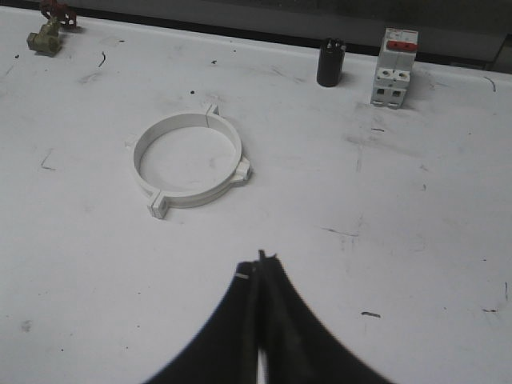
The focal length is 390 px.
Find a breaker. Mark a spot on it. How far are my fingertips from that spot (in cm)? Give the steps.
Where the fingertips would meet: at (263, 290), depth: about 11.7 cm
Breaker: at (398, 48), depth: about 42.9 cm
Forward = object depth - fingertip depth = 42.9 - 11.7 = 31.2 cm
Right of the fingertips: about 15.4 cm
Down from the fingertips: about -17.7 cm
Straight-line distance = sqrt(forward^2 + right^2 + down^2) = sqrt(31.2^2 + 15.4^2 + (-17.7)^2) = 39.0 cm
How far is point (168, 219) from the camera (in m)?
0.396
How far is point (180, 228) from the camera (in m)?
0.390
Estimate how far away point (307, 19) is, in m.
0.530
